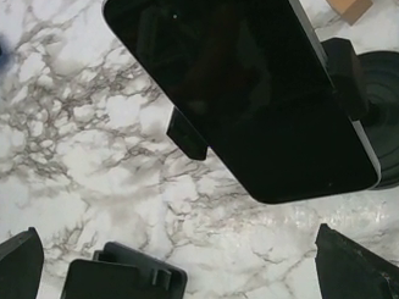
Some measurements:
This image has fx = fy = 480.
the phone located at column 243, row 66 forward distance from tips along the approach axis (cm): 8
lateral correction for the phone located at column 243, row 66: right
